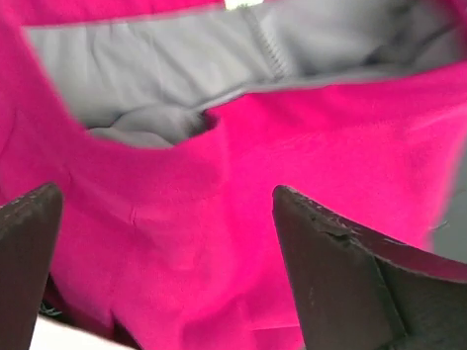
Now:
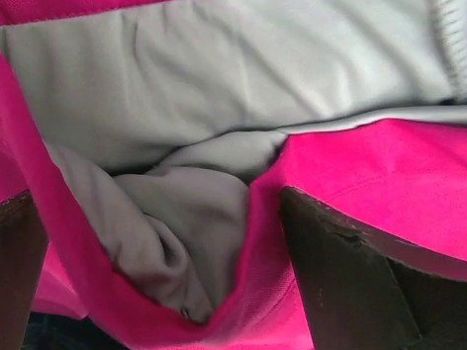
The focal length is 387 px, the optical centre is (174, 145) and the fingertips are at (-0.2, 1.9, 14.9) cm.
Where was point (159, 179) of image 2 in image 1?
[118, 131]
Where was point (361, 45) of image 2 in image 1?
[227, 50]
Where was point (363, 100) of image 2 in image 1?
[230, 83]
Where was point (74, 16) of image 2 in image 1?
[58, 24]
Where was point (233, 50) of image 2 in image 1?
[150, 50]
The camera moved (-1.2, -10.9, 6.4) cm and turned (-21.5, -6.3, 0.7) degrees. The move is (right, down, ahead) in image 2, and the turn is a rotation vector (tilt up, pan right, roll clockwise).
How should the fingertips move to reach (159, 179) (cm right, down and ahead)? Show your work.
In image 1: (118, 131)
Lens distortion: small
Without the rotation = (118, 131) rotated by (21.5, 6.3, -0.7) degrees = (157, -23)
Parallax in y = -23 − 179 = -202 px
Pixels from centre = -23 − 145 = -168 px
Depth = (focal length × move down − pixels from centre × move ahead) ÷ parallax = (387 × (-10.9) − (-168) × 6.4) ÷ (-202) = (-4218.3 − (-1075.2)) ÷ (-202) = -3143.1 ÷ (-202) = 15.6 cm
Right of the camera = (x − centre x) × depth ÷ focal length = (159 − 174) × 15.6 ÷ 387 = -0.6 cm
Down from the camera = (y − centre y) × depth ÷ focal length = (179 − 145) × 15.6 ÷ 387 = 1.4 cm
From the fingertips = (right, down, depth) − fingertips = (-0.6, 1.4, 15.6) − (-0.2, 1.9, 14.9) = (-0.4, -0.5, 0.7) cm
Between the fingers? maybe
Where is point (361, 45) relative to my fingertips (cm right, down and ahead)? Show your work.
In image 1: (227, 50)
Lens distortion: small
Without the rotation = (227, 50) rotated by (21.5, 6.3, -0.7) degrees = (284, -135)
Parallax in y = -135 − 45 = -180 px
Pixels from centre = -135 − 145 = -280 px
Depth = (focal length × move down − pixels from centre × move ahead) ÷ parallax = (387 × (-10.9) − (-280) × 6.4) ÷ (-180) = (-4218.3 − (-1792)) ÷ (-180) = -2426.3 ÷ (-180) = 13.5 cm
Right of the camera = (x − centre x) × depth ÷ focal length = (361 − 174) × 13.5 ÷ 387 = 6.5 cm
Down from the camera = (y − centre y) × depth ÷ focal length = (45 − 145) × 13.5 ÷ 387 = -3.5 cm
From the fingertips = (right, down, depth) − fingertips = (6.5, -3.5, 13.5) − (-0.2, 1.9, 14.9) = (6.7, -5.4, -1.4) cm
Between the fingers? no
